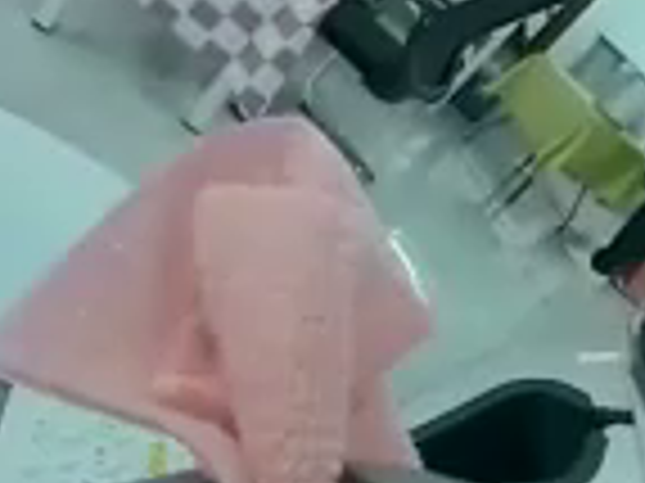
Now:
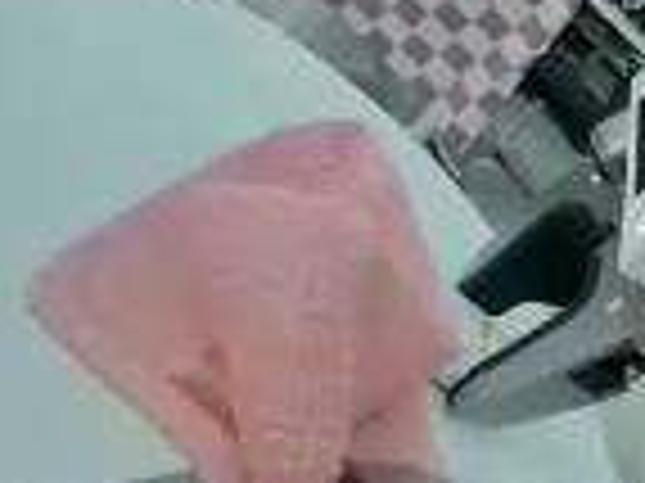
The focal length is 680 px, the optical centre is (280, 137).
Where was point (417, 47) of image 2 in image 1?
[203, 11]
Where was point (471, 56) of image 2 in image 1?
[260, 15]
